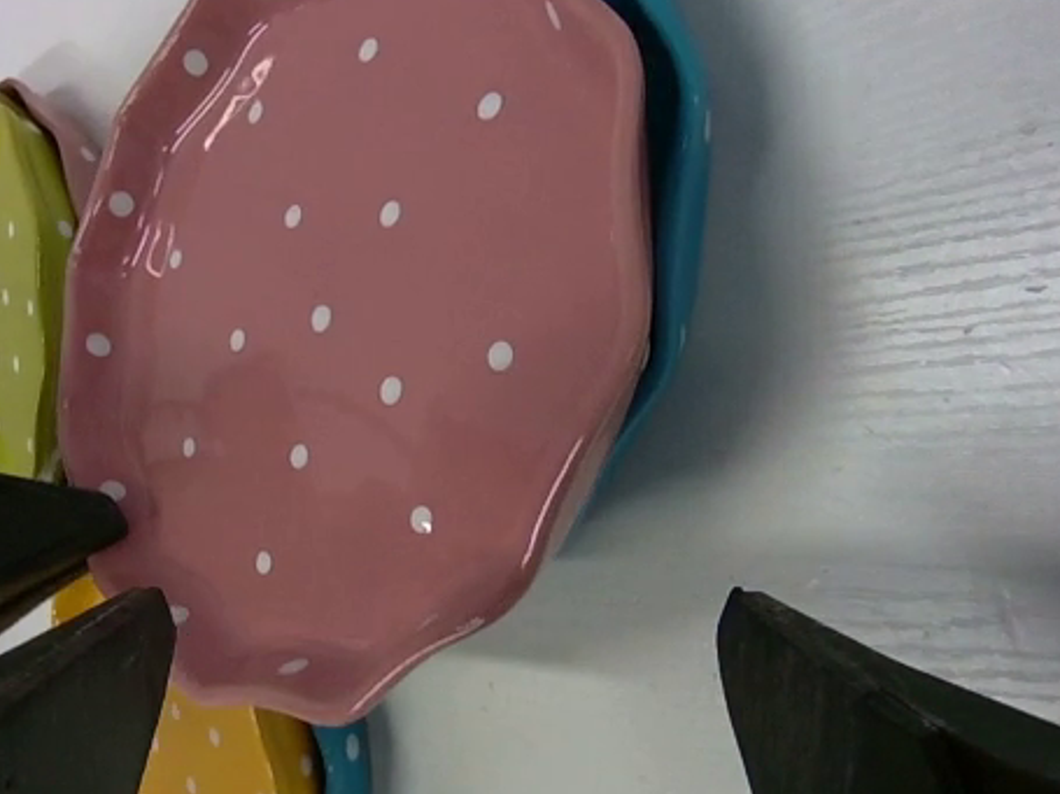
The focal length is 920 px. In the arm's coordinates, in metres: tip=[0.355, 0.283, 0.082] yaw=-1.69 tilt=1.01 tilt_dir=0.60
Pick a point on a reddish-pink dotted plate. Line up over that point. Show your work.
Reddish-pink dotted plate: at (357, 322)
Going straight down, the gripper lands at: (700, 535)
Offset right in the picture ≈ -0.072 m
Offset up in the picture ≈ 0.047 m
Picture right, in the arm's axes = (cos(yaw), sin(yaw)) = (cos(-1.69), sin(-1.69)) = (-0.119, -0.993)
Picture up, in the arm's axes = (-sin(yaw), cos(yaw)) = (0.993, -0.119)
Move = offset right × picture right + offset up × picture up = -0.072 × (-0.119, -0.993) + 0.047 × (0.993, -0.119) = (0.055, 0.066) m
New position = tip + move = (0.355, 0.283) + (0.055, 0.066) = (0.410, 0.349) m
Length of the move = √(0.055² + 0.066²) = 0.086 m
Lined up before moving (within 0.02 m)? 0.086 ≥ 0.02, so no
